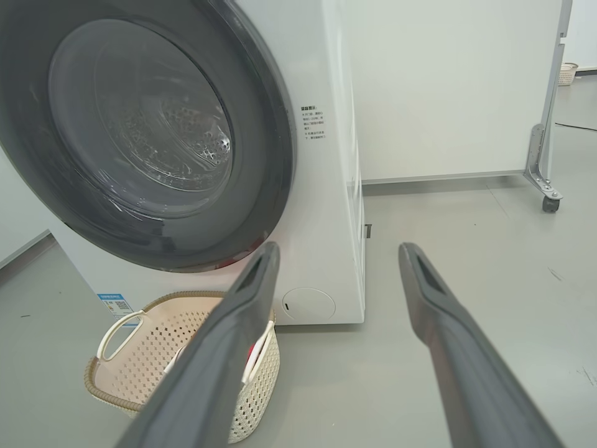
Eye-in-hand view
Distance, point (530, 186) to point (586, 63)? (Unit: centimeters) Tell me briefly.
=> The distance separating point (530, 186) and point (586, 63) is roughly 204.3 centimeters.
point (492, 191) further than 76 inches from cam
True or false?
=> false
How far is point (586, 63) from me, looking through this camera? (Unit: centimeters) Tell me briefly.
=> Point (586, 63) lies at roughly 202.4 centimeters from the camera.
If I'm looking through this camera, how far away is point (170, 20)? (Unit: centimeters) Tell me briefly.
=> From the viewpoint of this photo, point (170, 20) is 34.3 centimeters away.
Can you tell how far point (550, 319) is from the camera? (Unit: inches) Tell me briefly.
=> The distance between the lens and point (550, 319) is 21.2 inches.
